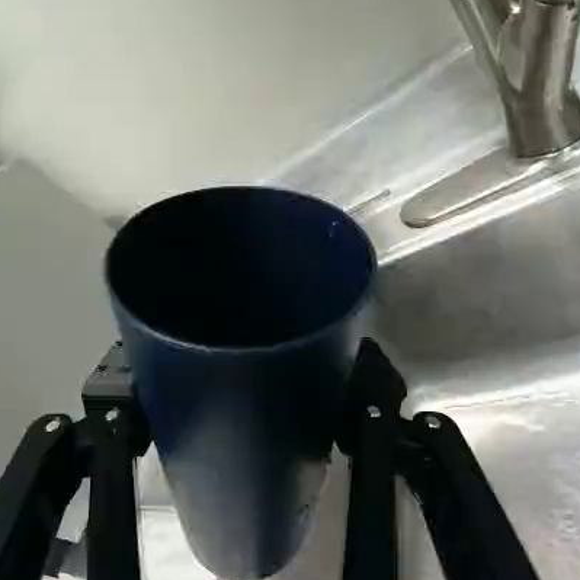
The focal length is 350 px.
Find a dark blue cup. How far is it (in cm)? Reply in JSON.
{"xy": [237, 285], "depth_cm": 16.0}
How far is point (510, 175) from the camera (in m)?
0.29
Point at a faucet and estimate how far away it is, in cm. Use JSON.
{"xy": [519, 15], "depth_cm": 21.5}
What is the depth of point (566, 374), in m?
0.34
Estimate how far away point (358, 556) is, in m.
0.08
